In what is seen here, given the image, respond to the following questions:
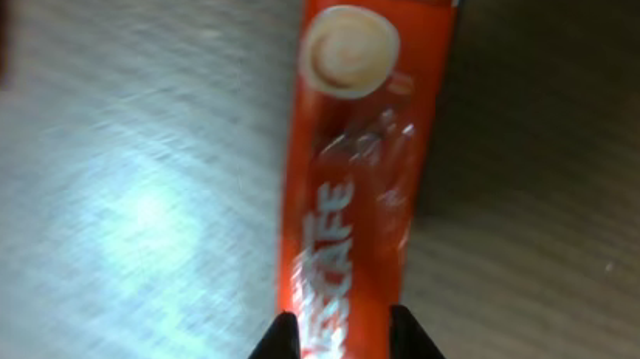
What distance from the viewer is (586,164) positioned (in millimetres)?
112

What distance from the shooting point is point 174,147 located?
112mm

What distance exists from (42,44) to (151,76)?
0.076 feet

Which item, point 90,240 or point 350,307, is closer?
point 350,307

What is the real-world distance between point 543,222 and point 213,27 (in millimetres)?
86

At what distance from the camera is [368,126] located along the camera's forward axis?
0.093 m

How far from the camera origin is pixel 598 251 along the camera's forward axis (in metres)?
0.118

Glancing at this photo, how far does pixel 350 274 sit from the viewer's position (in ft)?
0.320

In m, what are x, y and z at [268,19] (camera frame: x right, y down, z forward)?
(-0.010, -0.033, 0.103)

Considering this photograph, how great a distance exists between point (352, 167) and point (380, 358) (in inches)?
1.50

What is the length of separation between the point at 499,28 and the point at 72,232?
10.6cm

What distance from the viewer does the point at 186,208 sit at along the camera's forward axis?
4.57 inches

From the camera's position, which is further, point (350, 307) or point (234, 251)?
point (234, 251)

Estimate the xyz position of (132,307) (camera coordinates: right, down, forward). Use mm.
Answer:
(-46, 31, 124)

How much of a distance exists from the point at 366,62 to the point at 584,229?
0.226 ft

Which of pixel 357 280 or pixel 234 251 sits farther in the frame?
pixel 234 251

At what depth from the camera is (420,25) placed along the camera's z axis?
0.296 ft

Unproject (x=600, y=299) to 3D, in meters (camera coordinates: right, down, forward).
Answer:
(0.069, 0.030, 0.122)

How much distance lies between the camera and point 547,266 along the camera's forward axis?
120mm

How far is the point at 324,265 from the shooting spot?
98 mm

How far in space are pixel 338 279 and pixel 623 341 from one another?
82 millimetres
